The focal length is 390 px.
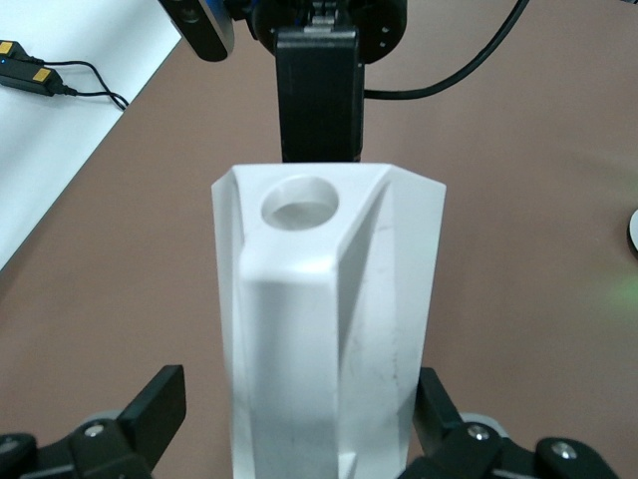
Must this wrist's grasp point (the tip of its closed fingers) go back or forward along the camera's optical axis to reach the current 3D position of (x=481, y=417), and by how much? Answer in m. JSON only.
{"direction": "forward", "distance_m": 0.191}

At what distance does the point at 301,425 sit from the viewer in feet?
0.381

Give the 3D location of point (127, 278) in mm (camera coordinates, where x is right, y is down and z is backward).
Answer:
(-298, 54, -587)

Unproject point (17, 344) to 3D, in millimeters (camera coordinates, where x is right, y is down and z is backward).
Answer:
(-429, 142, -540)

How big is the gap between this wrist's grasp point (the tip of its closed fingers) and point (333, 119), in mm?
143

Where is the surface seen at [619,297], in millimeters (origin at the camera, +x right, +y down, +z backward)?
(453, 82, -583)

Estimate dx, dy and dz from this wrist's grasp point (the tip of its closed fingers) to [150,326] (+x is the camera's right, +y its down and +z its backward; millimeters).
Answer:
(-240, 58, -395)

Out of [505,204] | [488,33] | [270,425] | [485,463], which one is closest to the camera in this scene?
[485,463]

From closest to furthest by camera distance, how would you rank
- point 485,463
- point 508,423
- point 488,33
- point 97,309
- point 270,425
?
point 485,463
point 270,425
point 508,423
point 97,309
point 488,33

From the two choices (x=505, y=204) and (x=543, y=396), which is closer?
(x=543, y=396)

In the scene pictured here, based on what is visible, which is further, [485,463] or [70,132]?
[70,132]

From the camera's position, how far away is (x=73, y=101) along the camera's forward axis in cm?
73.0

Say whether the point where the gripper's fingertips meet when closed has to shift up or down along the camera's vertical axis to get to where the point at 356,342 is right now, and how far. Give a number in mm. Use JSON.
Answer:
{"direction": "up", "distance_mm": 29}

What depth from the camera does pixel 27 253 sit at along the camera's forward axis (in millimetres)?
598

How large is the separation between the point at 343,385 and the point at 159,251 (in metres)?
0.548

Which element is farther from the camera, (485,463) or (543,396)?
(543,396)

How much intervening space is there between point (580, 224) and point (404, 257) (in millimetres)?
647

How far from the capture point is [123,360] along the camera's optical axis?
1.762 feet

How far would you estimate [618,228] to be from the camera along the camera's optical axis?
633 millimetres

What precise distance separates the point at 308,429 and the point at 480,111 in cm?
74.6

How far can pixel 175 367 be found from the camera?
14.6cm

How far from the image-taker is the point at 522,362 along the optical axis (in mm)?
541

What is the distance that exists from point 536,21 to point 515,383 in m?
0.773

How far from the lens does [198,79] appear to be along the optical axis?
0.765m

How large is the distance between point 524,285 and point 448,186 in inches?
7.87

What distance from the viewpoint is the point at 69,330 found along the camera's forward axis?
551mm

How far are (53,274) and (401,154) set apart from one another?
1.949 feet
